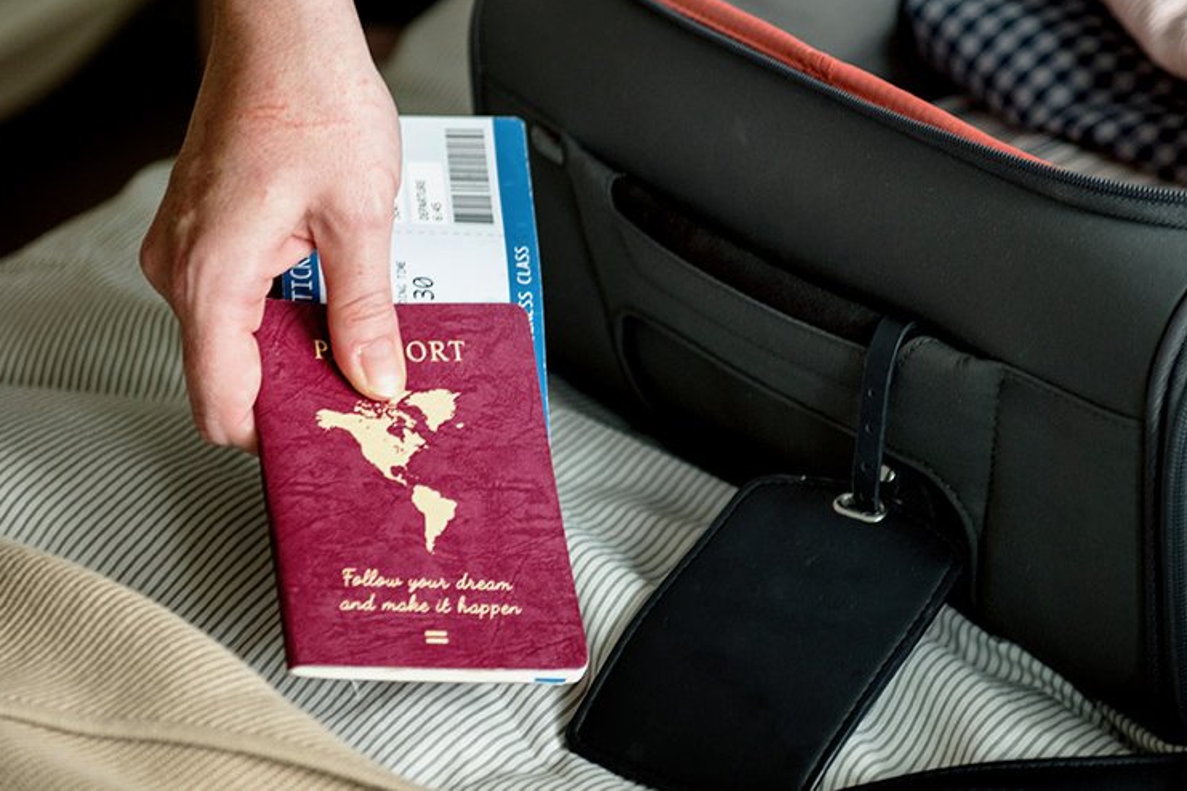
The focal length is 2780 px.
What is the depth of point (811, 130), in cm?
91.5
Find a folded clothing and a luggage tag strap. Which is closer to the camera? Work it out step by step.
Folded clothing: pixel (1088, 72), depth ≈ 107.8 cm
Luggage tag strap: pixel (774, 625), depth ≈ 88.5 cm
Compare the depths: 88.5 < 107.8
Closer: luggage tag strap
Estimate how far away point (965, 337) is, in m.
0.88
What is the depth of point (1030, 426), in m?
0.87
